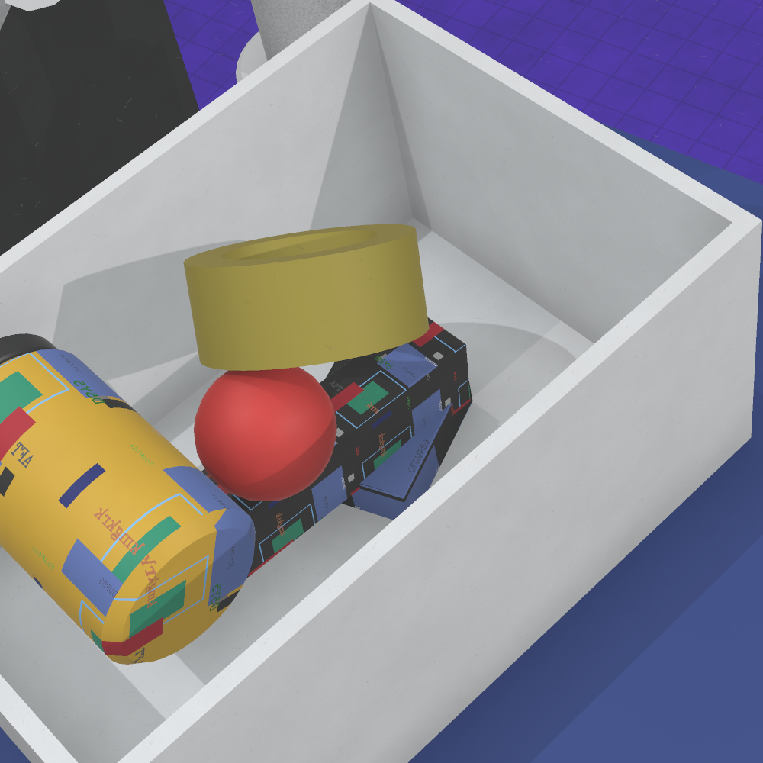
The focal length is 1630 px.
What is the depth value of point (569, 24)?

2.079 m

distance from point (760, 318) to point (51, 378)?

0.398 m

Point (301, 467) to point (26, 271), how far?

0.167 m

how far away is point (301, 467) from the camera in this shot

0.748 m

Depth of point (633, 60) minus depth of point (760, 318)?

1.122 m

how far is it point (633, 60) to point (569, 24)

0.109 m

